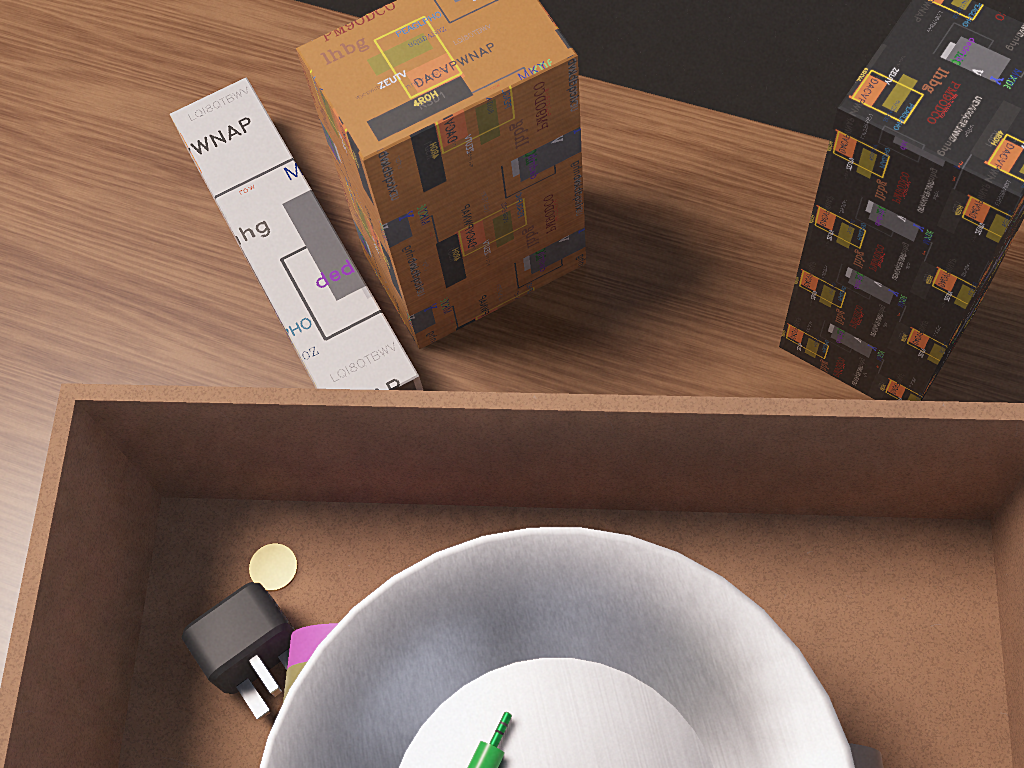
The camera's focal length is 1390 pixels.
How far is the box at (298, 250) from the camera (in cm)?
68.0
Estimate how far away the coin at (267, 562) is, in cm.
68.0
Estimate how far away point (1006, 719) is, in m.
0.597
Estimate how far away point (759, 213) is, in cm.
71.0
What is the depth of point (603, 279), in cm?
70.1
